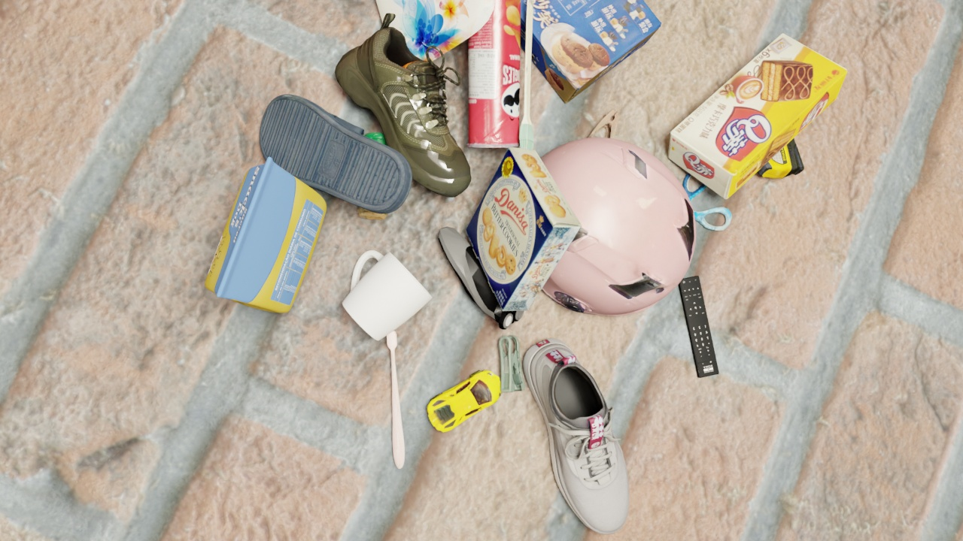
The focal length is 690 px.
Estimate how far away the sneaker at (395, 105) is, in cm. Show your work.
Opposite edges: (353, 48), (466, 189)
Physical span across the line of sight ≈ 22.7 cm
Apparent span = sqrt((466 - 353)^2 + (189 - 48)^2) = 181 px
Depth = focal length * physical span / apparent span = 690 * 22.7 / 181 = 86.5 cm
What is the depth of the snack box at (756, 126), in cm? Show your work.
Opposite edges: (688, 174), (818, 53)
Physical span across the line of sight ≈ 24.5 cm
Apparent span = sqrt((818 - 688)^2 + (174 - 53)^2) = 178 px
Depth = focal length * physical span / apparent span = 690 * 24.5 / 178 = 95.0 cm
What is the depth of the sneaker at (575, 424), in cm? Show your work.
Opposite edges: (552, 340), (609, 533)
Physical span across the line of sight ≈ 25.5 cm
Apparent span = sqrt((609 - 552)^2 + (533 - 340)^2) = 201 px
Depth = focal length * physical span / apparent span = 690 * 25.5 / 201 = 87.5 cm
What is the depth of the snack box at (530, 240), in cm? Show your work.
Opposite edges: (532, 149), (504, 311)
Physical span across the line of sight ≈ 19.9 cm
Apparent span = sqrt((532 - 504)^2 + (311 - 149)^2) = 164 px
Depth = focal length * physical span / apparent span = 690 * 19.9 / 164 = 83.7 cm
